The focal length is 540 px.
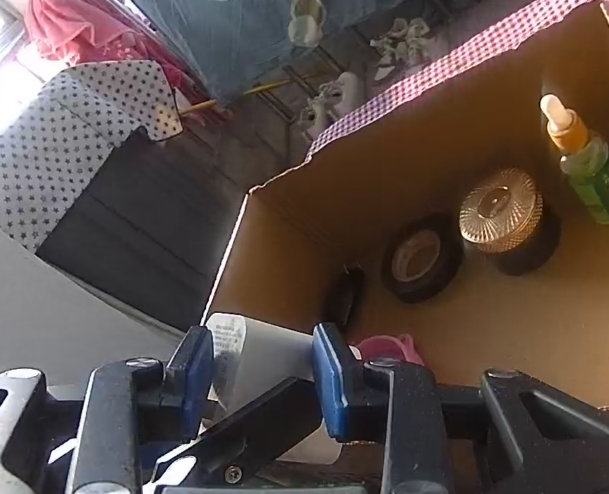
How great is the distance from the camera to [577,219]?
0.31 m

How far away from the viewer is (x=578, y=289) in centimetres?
28.2

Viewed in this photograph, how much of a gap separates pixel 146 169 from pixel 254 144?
0.53 m

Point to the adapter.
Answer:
(253, 353)

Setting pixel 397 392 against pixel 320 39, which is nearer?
pixel 397 392

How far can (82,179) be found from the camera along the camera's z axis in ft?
3.74

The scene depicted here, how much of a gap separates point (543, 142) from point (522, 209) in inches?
2.10

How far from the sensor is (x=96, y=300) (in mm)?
1047

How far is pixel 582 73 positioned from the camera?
0.875 feet

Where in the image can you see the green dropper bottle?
(591, 172)

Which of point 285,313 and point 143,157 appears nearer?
point 285,313

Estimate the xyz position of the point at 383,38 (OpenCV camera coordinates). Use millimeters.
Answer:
(238, -605, 1504)

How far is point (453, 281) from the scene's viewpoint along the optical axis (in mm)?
357

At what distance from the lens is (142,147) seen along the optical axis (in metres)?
1.30

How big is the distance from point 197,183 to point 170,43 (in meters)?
0.60

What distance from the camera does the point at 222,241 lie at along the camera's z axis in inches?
55.92

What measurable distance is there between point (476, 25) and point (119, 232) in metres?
1.09

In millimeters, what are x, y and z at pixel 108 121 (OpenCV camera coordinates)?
(-457, -293, 1201)
